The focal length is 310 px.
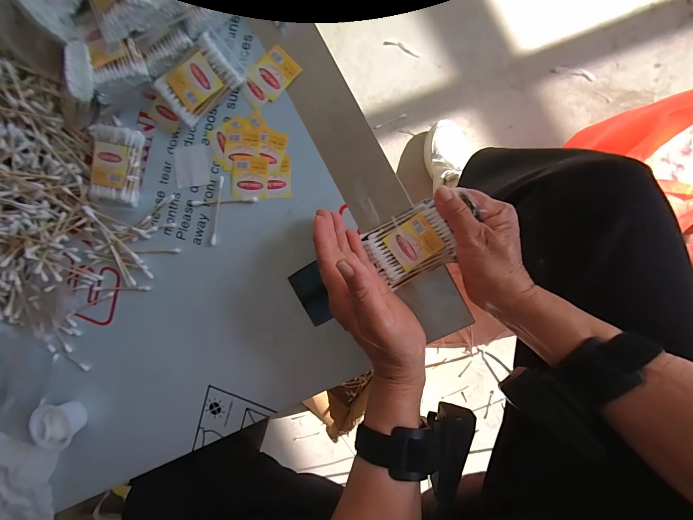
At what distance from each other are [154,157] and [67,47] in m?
0.11

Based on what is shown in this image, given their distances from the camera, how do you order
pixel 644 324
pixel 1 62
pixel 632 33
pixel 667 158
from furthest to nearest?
1. pixel 632 33
2. pixel 667 158
3. pixel 1 62
4. pixel 644 324

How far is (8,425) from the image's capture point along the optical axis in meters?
0.39

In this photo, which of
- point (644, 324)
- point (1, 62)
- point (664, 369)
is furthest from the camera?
point (1, 62)

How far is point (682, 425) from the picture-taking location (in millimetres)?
183

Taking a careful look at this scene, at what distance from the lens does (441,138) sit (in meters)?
0.67

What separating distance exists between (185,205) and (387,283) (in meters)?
0.23

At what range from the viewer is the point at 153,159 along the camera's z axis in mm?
345

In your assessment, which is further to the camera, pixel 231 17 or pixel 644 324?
pixel 231 17

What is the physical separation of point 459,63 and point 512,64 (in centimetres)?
11.4

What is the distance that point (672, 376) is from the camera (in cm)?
19.4

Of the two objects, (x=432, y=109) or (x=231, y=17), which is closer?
(x=231, y=17)

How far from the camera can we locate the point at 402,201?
0.30 metres

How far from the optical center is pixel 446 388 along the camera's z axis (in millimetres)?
751

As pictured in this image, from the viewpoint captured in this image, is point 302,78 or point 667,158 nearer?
point 302,78

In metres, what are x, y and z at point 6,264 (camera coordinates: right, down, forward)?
(-0.378, 0.005, 0.345)

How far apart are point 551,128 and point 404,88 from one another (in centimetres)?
34.2

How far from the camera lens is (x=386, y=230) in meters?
0.30

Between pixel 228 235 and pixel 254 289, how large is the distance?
0.213 ft

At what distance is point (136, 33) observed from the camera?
31.1 centimetres

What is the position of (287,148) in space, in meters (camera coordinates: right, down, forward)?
(-0.060, -0.113, 0.316)

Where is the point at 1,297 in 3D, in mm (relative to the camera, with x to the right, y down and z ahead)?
(-409, 44, 368)

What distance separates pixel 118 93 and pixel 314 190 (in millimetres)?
226
